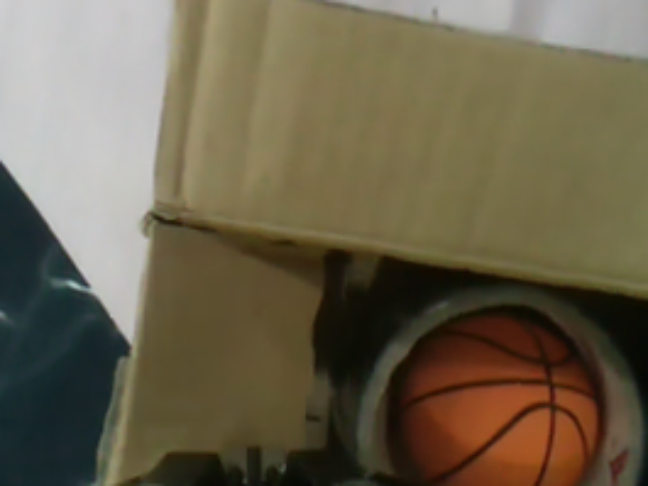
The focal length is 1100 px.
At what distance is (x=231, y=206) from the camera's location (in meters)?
0.233

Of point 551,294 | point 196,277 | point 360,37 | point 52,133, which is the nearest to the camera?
point 360,37

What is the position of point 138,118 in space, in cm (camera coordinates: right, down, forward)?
(-6.4, -4.3, 37.6)

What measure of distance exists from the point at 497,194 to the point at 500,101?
0.021 m

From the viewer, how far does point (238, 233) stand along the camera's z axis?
0.778ft

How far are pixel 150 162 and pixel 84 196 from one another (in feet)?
0.083

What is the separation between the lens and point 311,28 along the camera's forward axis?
0.695 ft

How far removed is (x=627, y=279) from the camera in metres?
0.241

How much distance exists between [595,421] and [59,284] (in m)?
0.179

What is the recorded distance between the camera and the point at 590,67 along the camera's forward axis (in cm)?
21.2

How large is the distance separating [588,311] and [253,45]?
160mm

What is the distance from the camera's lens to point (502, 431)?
12.87 inches

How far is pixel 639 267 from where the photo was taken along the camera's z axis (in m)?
0.239

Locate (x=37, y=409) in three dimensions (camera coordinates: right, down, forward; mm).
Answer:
(-98, 57, 379)

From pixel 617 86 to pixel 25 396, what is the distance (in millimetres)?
242

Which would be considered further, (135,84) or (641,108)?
(135,84)

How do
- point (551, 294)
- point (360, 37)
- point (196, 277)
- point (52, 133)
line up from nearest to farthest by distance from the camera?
1. point (360, 37)
2. point (196, 277)
3. point (551, 294)
4. point (52, 133)

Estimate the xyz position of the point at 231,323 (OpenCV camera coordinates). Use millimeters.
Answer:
(-20, 18, 244)

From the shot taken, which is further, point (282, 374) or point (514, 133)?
point (282, 374)

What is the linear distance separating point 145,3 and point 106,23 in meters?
0.015

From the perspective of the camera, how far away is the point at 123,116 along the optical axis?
375 mm

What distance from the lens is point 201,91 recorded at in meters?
0.221
